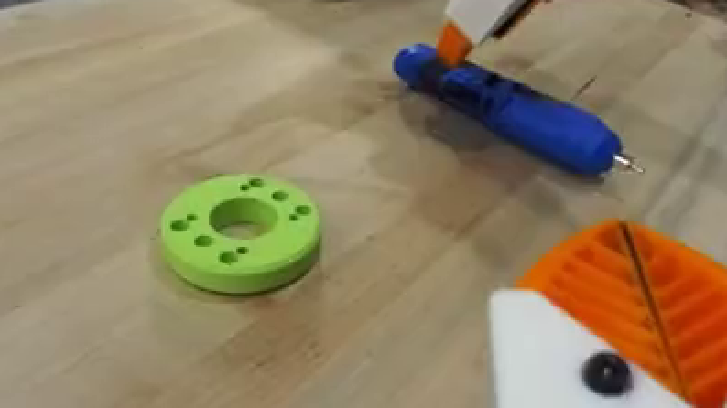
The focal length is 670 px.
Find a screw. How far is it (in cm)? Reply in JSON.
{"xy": [605, 368], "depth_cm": 11.2}
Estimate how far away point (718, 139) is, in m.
0.614
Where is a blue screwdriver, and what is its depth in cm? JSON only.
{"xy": [544, 125], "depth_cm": 50.6}
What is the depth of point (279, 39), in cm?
61.3
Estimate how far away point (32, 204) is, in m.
0.393
